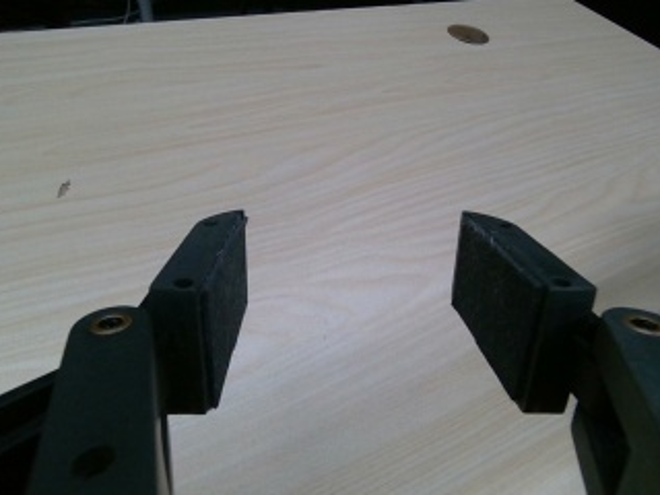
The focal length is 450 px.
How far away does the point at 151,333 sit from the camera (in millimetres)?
71

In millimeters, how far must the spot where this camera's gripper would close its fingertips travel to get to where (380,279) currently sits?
161

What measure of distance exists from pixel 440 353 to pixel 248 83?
0.279 m

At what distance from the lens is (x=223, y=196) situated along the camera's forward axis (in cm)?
29.6

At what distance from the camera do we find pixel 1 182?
27.7 centimetres

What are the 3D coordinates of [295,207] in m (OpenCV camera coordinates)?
(-0.023, -0.027, 0.299)

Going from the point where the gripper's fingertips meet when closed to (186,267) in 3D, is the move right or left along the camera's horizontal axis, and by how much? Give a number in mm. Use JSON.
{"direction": "left", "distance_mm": 36}

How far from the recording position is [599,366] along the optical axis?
72 millimetres

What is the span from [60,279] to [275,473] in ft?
0.503

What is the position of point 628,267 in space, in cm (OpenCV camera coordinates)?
(20.4, 1.3, 30.8)

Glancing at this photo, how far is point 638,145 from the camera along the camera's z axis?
0.411m

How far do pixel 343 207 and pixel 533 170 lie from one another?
0.556 ft

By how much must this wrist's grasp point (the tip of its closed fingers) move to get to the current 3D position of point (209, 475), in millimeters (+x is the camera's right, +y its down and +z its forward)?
(-60, 96, 78)

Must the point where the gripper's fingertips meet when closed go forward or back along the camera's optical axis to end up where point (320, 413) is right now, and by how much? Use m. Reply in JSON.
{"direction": "forward", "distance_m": 0.102}

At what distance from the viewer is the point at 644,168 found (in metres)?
0.389

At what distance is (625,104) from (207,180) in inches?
16.94

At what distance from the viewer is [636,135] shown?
42.3 centimetres

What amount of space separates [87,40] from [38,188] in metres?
0.192

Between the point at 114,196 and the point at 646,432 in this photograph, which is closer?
the point at 646,432

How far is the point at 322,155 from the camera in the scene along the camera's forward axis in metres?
0.337

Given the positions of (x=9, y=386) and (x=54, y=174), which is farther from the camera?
(x=54, y=174)

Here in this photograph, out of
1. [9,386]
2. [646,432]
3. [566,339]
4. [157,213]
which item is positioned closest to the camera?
[646,432]

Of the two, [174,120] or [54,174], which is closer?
[54,174]

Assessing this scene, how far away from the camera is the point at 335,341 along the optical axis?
23.9 cm

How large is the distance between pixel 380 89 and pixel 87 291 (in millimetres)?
298

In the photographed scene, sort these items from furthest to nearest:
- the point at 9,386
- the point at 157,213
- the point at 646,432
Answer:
the point at 157,213 > the point at 9,386 > the point at 646,432

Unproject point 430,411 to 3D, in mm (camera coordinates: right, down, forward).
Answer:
(49, 81, 222)
